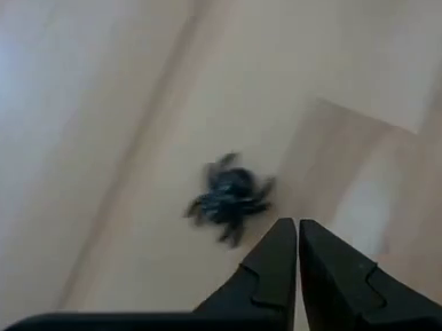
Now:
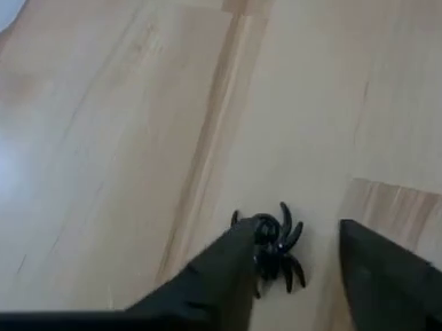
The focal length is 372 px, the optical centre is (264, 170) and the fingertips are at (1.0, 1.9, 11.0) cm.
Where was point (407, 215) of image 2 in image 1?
[355, 144]
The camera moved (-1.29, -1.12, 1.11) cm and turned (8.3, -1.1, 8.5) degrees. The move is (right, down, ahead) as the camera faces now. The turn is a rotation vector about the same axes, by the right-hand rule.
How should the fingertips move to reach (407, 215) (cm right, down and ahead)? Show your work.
Match in image 1: (355, 144)
Lens distortion: small
Corrected for the turn = (355, 144) rotated by (-8.3, 1.1, -8.5) degrees = (362, 184)
Shift in x = 362 - 407 = -45 px
Pixels from centre = 362 - 264 = 98 px
Depth = (focal length * move right - pixels from centre * move ahead) / shift = (372 * (-1.29) - 98 * 1.11) / (-45) = (-479.88 - 108.78) / (-45) = -588.66 / (-45) = 13.1 cm
Right of the camera = (x - centre x) * depth / focal length = (407 - 264) * 13.1 / 372 = 5.0 cm
Down from the camera = (y - centre y) * depth / focal length = (215 - 170) * 13.1 / 372 = 1.6 cm
Offset = (right, down, depth) - fingertips = (5.0, 1.6, 13.1) - (1.0, 1.9, 11.0) = (4.0, -0.3, 2.1) cm
Would closing now pinch that exact spot? no
